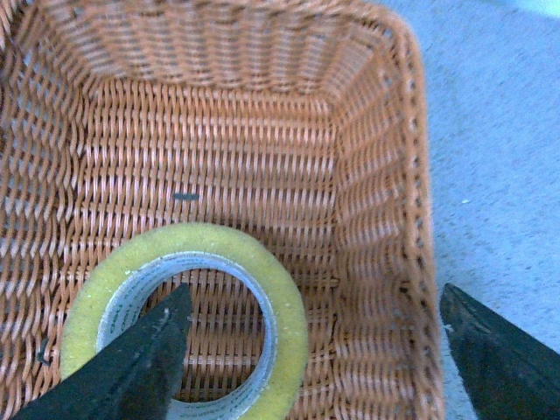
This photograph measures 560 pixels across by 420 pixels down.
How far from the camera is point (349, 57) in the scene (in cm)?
23.2

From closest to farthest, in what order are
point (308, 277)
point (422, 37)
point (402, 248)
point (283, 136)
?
point (402, 248) < point (308, 277) < point (283, 136) < point (422, 37)

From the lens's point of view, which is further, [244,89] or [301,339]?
[244,89]

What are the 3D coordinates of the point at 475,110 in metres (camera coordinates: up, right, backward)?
(0.086, 0.162, -0.287)

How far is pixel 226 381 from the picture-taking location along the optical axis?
19.9cm

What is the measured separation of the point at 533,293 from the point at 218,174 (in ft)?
0.791

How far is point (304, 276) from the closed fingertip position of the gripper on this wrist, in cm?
12.2

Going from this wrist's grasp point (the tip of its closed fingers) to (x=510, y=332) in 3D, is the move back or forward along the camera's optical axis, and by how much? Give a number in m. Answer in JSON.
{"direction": "back", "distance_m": 0.026}

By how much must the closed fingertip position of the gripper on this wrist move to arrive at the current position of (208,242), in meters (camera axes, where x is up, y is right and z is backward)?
(0.009, -0.043, -0.069)

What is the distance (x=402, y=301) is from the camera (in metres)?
0.179

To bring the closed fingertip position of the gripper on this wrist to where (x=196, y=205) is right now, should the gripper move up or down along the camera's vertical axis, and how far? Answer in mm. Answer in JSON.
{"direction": "up", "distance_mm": 28}

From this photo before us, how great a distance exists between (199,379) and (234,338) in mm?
29

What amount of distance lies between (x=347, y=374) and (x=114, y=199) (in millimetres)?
177

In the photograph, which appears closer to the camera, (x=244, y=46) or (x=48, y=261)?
(x=48, y=261)

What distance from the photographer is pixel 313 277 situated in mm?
221

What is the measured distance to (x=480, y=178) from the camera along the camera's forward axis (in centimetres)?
27.1

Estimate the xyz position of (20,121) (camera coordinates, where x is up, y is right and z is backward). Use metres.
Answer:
(0.052, -0.144, -0.191)

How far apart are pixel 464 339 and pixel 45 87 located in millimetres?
245

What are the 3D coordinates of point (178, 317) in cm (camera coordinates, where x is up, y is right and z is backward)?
(-2.9, -2.8, -9.7)

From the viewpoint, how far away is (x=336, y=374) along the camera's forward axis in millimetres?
207

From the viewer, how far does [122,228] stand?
21.4cm

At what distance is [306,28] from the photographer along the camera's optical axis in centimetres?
22.0

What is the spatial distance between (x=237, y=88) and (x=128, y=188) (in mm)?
103

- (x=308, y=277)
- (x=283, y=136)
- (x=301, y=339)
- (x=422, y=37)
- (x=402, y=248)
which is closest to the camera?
(x=301, y=339)

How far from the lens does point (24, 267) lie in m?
0.188

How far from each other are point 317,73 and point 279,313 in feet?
0.561

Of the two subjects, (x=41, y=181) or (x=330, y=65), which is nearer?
(x=41, y=181)
